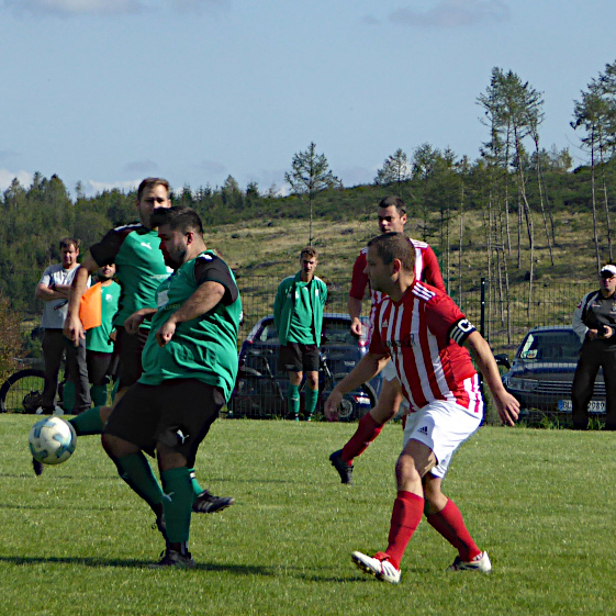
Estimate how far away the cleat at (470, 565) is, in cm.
1413.0
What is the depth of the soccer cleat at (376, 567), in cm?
1350.0
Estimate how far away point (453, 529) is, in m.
13.92
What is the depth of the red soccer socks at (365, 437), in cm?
1930.0
